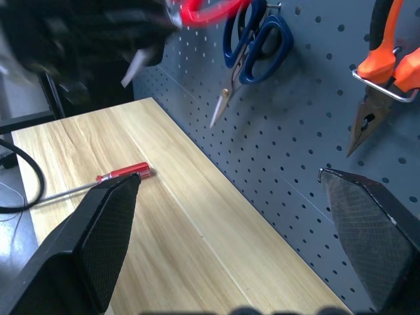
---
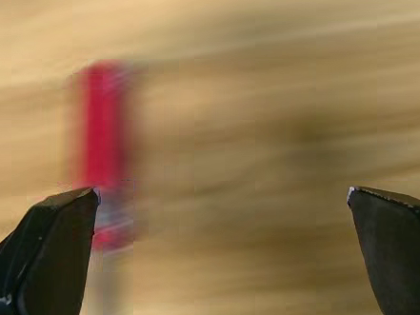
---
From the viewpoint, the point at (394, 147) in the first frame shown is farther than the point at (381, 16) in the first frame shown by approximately 6.9 centimeters.
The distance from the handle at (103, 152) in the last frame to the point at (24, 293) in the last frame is 12.1 centimeters.
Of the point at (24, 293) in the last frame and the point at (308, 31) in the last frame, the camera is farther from the point at (308, 31) in the last frame.
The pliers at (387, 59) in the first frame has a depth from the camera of 15.4 centimeters.
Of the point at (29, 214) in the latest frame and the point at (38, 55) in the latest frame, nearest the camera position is the point at (29, 214) in the latest frame.
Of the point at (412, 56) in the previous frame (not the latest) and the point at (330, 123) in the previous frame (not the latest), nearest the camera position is the point at (412, 56) in the previous frame (not the latest).
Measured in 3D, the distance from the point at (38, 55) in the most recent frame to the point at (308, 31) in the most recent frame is 14.7 centimeters.
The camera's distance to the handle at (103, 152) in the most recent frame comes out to 17.6 centimeters.
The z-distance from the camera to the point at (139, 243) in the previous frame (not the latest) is 34.8 centimeters.
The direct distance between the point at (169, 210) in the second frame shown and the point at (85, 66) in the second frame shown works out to 9.2 centimeters.
